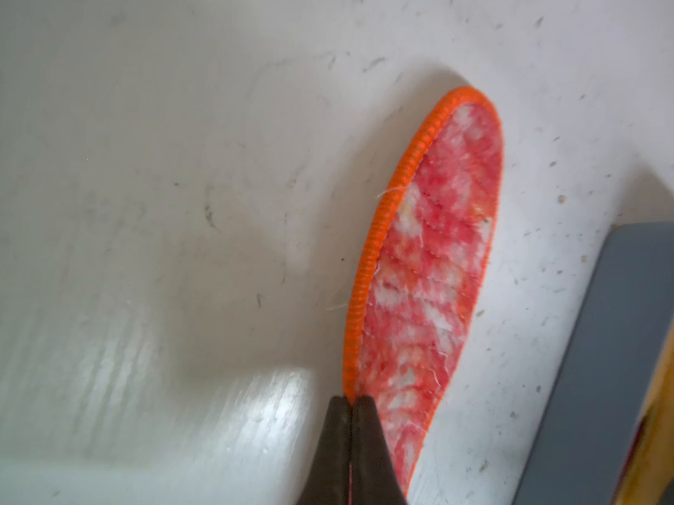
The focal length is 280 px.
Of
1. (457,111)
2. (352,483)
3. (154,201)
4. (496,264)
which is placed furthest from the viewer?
(496,264)

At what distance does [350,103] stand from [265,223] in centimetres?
5.0

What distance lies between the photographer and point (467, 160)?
115 mm

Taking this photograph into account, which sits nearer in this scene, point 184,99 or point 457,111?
point 184,99

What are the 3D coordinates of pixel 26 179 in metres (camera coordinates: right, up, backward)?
(-0.078, 0.017, -0.075)

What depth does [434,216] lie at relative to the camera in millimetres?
112

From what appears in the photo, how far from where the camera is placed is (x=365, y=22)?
0.318ft

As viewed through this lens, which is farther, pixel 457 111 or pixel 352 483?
pixel 457 111

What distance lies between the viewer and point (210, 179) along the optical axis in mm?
89

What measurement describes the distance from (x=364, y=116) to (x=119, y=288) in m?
0.094

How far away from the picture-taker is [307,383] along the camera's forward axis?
0.112 meters

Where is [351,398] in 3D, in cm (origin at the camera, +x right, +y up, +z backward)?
(0.6, -5.2, -10.6)

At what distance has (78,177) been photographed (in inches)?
3.09

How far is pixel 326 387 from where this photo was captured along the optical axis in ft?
0.377

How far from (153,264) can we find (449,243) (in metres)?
0.108

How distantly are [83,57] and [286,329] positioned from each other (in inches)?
3.61

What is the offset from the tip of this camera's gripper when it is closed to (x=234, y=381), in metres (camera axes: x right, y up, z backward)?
(-0.041, 0.007, -0.007)

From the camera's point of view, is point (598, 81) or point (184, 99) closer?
point (184, 99)

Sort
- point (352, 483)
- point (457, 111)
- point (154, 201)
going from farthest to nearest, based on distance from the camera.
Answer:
point (457, 111)
point (154, 201)
point (352, 483)

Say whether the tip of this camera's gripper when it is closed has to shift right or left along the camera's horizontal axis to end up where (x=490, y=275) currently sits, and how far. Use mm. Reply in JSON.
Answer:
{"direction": "right", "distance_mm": 71}

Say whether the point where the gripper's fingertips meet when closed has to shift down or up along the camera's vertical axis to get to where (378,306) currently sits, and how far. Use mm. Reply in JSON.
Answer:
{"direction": "up", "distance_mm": 30}

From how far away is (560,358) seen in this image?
0.169 m

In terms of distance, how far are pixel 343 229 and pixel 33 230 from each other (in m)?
0.086

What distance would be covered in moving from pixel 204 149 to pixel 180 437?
0.294 feet

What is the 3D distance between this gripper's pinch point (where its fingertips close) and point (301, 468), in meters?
0.045

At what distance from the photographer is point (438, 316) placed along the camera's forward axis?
0.123 m

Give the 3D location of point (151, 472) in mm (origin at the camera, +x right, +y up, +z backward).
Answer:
(-61, -68, -97)
